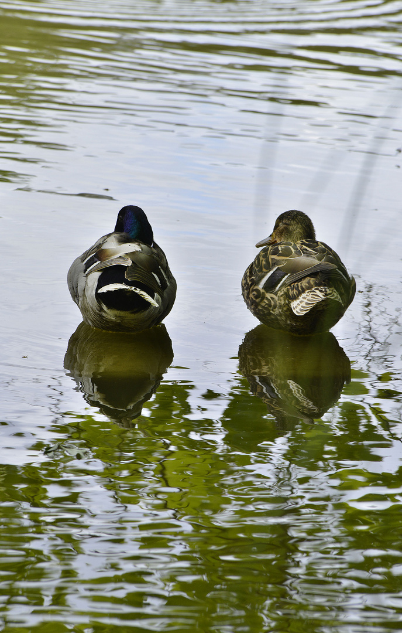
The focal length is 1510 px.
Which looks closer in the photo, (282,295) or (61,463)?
(61,463)

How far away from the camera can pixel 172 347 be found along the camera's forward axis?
10.6m

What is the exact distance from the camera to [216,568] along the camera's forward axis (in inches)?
234

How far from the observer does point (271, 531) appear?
254 inches

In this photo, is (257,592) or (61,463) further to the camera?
(61,463)

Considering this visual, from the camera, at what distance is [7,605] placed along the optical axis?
5.45 m

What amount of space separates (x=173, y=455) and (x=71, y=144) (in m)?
11.2

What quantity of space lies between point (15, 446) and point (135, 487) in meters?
0.89

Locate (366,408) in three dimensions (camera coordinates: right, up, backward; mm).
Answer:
(973, -541, -8891)

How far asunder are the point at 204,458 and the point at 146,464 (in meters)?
0.35

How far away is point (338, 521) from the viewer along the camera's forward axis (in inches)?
260

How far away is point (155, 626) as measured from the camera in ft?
17.6

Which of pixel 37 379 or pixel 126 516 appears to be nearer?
pixel 126 516

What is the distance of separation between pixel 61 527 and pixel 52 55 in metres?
20.1

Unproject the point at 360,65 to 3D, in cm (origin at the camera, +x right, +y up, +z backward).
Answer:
(288, 453, -2736)

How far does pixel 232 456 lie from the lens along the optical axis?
7664 mm

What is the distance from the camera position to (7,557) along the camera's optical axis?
5918mm

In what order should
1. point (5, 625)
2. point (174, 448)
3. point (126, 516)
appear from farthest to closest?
1. point (174, 448)
2. point (126, 516)
3. point (5, 625)

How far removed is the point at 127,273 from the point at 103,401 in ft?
3.76

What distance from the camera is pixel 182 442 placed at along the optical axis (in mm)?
7855

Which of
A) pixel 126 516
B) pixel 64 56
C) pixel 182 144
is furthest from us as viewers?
pixel 64 56

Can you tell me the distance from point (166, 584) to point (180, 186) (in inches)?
431

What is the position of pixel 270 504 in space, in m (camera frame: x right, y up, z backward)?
(0.31, -0.85, -6.82)
